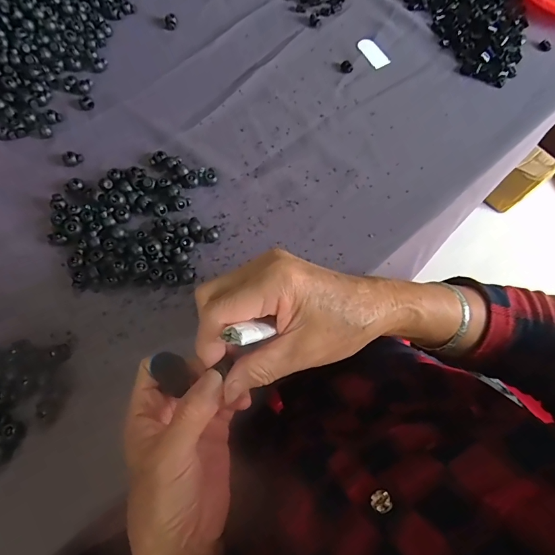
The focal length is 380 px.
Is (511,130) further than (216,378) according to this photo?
Yes

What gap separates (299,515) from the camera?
0.29 metres

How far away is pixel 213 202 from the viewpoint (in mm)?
407

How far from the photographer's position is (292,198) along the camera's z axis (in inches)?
16.27

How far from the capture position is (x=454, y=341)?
0.28 meters

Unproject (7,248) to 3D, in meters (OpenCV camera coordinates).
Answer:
(-0.269, -0.029, 0.377)

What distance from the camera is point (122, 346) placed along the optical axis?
0.35m

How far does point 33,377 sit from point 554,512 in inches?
14.82

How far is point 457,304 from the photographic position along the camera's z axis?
0.28 meters

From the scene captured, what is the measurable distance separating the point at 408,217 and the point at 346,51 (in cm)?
25.3

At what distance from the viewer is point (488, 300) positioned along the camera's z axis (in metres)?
0.29

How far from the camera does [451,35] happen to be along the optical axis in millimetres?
508

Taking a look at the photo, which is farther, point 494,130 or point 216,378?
point 494,130

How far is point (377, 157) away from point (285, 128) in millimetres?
114

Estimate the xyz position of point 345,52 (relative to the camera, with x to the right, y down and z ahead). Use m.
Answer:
(0.088, -0.295, 0.495)

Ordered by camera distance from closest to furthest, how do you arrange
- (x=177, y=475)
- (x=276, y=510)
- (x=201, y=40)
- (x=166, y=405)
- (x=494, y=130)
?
(x=177, y=475), (x=166, y=405), (x=276, y=510), (x=494, y=130), (x=201, y=40)

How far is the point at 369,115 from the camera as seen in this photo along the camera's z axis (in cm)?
46.5

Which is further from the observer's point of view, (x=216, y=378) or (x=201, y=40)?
(x=201, y=40)

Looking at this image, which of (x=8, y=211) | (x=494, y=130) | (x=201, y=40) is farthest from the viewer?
(x=201, y=40)

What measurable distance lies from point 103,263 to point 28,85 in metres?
0.26

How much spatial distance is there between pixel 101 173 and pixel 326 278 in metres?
0.30

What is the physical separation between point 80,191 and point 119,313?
143mm

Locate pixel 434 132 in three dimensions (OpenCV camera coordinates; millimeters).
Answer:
(187, -174, 453)
